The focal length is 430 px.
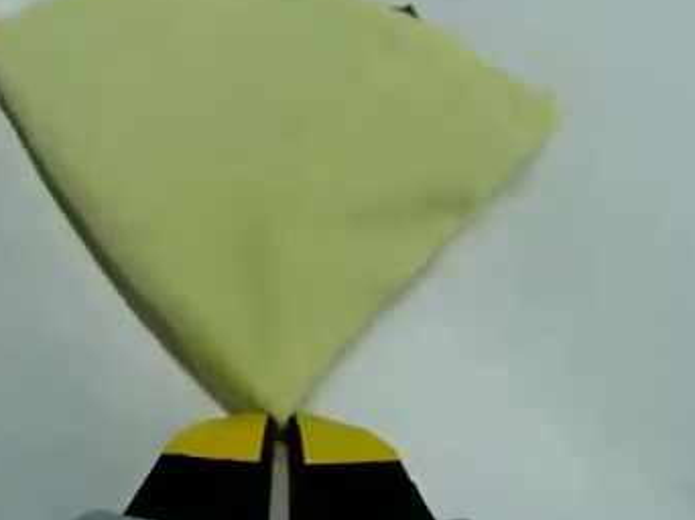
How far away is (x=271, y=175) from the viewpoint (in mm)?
152

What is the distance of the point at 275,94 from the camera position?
17.5 centimetres

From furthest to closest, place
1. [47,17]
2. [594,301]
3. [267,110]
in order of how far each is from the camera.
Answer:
[47,17]
[267,110]
[594,301]

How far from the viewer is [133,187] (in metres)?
0.15

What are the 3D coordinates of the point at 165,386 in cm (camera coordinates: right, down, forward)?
(-5.6, 4.2, 12.5)

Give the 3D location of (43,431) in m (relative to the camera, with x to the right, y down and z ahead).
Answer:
(-0.098, 0.062, 0.110)

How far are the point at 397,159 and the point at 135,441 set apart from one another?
0.13 m

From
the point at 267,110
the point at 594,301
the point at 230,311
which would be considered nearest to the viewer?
the point at 230,311

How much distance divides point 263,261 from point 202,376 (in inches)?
1.64

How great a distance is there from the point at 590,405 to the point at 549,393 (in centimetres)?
1.8

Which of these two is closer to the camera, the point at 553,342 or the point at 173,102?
the point at 553,342

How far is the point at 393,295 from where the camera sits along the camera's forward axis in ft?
0.46

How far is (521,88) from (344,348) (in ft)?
0.49

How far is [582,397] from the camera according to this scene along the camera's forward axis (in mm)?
131

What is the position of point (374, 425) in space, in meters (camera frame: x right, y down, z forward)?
(0.010, 0.050, 0.125)

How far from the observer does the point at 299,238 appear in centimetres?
13.9

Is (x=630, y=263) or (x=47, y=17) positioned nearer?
(x=630, y=263)

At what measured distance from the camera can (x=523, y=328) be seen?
143 millimetres

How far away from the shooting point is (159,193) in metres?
0.15

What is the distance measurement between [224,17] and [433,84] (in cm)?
12.9

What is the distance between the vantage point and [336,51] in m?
0.19

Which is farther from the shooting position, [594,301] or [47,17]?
[47,17]

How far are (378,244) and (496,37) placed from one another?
181mm
